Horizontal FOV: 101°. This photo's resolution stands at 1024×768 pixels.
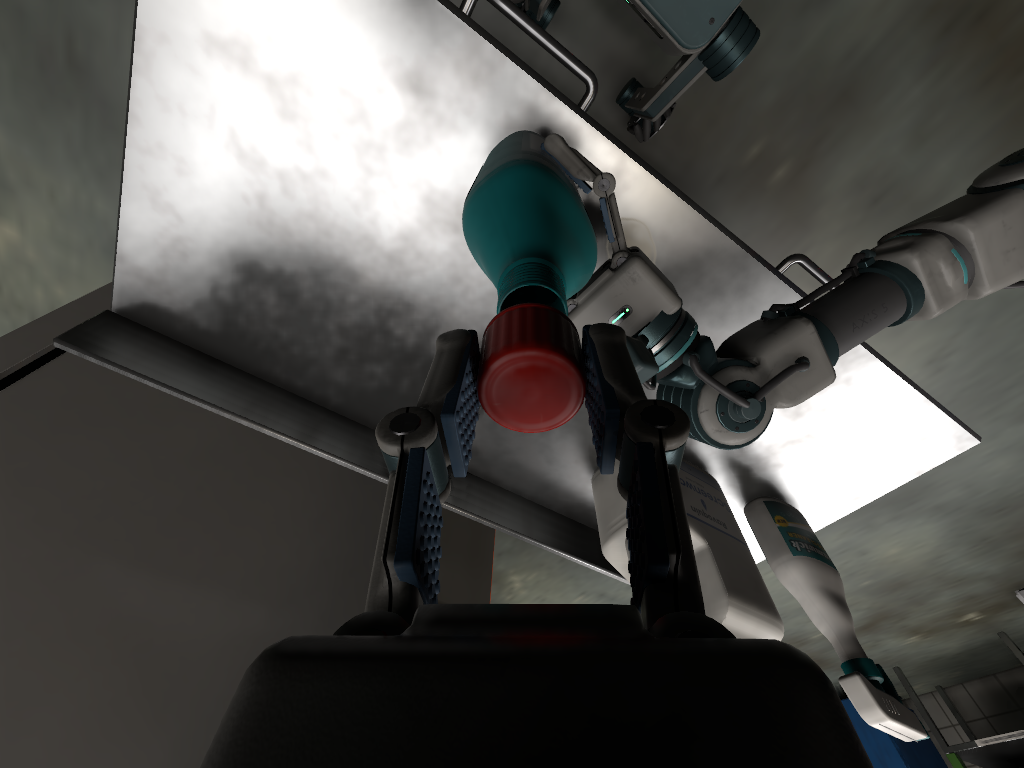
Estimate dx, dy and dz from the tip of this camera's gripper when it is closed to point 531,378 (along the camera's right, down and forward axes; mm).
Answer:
(0, -1, -8)

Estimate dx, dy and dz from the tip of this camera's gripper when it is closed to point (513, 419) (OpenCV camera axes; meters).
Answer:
(-0.006, 0.012, 0.002)

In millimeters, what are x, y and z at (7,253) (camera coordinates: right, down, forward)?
(-1579, -408, 1327)

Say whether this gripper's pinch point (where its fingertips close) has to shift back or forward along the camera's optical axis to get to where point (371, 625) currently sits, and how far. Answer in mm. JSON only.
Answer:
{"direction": "back", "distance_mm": 70}

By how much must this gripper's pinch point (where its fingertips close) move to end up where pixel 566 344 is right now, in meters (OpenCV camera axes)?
(0.011, -0.011, -0.007)

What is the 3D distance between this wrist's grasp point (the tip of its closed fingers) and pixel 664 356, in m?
0.195

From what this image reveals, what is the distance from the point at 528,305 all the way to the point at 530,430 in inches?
1.65

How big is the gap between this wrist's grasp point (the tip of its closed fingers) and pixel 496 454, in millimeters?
471

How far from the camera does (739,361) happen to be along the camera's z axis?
311 mm

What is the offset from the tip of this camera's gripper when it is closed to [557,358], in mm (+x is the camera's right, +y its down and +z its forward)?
(7, -7, -13)

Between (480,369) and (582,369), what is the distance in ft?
0.102

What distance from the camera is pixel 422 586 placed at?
0.081 metres

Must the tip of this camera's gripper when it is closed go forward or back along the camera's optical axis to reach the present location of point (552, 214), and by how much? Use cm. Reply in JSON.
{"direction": "forward", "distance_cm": 7.9}

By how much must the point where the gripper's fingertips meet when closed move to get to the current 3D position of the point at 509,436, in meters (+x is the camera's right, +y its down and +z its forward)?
(-0.009, 0.072, 0.439)

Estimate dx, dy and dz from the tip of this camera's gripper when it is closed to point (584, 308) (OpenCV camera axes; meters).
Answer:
(0.046, -0.053, 0.168)

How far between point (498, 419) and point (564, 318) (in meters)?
0.041

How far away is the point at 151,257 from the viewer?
1.450ft

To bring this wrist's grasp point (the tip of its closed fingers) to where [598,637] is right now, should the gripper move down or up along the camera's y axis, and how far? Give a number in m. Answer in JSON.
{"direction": "down", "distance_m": 0.033}

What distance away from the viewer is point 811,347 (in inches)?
12.39

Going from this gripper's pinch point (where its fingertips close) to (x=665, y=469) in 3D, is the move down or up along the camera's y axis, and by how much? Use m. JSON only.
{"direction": "down", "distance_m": 0.019}
